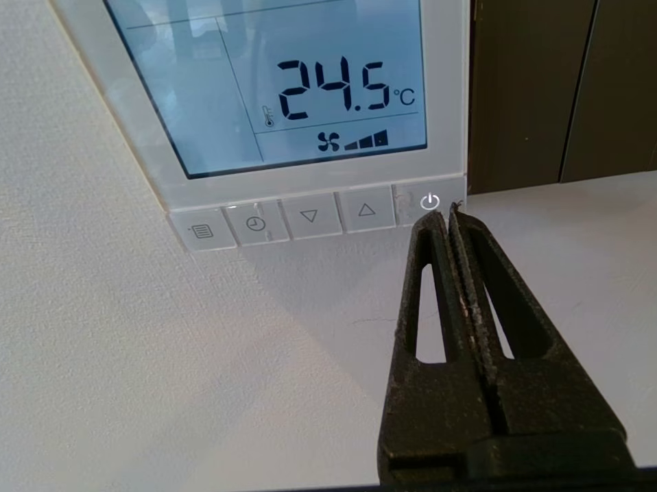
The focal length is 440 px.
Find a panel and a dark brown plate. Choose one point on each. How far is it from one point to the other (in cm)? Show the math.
Panel: at (152, 148), depth ≈ 11.1 cm
Dark brown plate: at (597, 89), depth ≈ 11.6 cm
Gap in the image plane ≈ 11.6 cm
Depth gap = 11.6 − 11.1 = 0.5 cm
Straight-line distance = √(gap in the image plane² + depth gap²) = √(11.6² + 0.5²) = 11.6 cm
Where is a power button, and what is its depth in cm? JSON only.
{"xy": [430, 201], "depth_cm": 12.6}
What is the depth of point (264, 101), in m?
0.106
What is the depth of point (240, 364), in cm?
19.5
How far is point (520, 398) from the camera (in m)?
0.073
